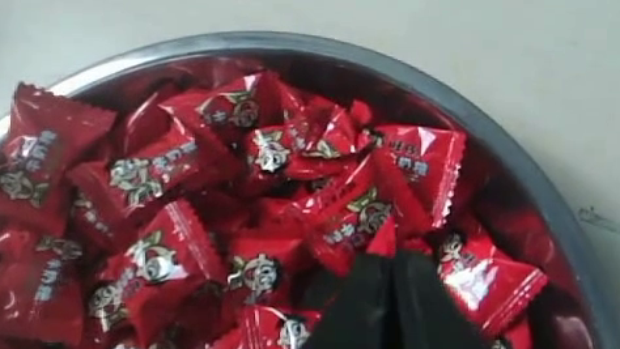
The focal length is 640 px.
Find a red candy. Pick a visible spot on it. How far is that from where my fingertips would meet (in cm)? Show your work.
Where the fingertips would meet: at (392, 298), depth ≈ 12.0 cm
Red candy: at (52, 131), depth ≈ 20.9 cm
Forward = object depth - fingertip depth = 20.9 - 12.0 = 8.9 cm
Right of the fingertips ≈ -11.0 cm
Down from the fingertips ≈ -3.0 cm
Total distance = √(forward² + right² + down²) = √(8.9² + (-11.0)² + (-3.0)²) = 14.5 cm
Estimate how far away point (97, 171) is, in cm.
20.0
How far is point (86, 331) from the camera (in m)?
0.202
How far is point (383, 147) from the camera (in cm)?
20.4
